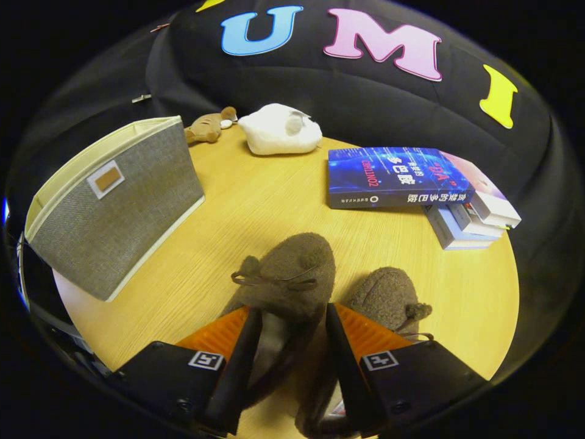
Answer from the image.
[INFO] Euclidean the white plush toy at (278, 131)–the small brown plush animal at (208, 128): 26.8 centimetres
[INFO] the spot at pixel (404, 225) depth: 29.9 centimetres
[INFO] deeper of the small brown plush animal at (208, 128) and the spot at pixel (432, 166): the small brown plush animal at (208, 128)
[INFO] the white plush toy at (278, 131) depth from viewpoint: 37.6 centimetres
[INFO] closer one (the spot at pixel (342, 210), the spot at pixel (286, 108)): the spot at pixel (342, 210)
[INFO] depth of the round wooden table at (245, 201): 33.4 centimetres
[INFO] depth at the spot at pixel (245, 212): 31.6 centimetres
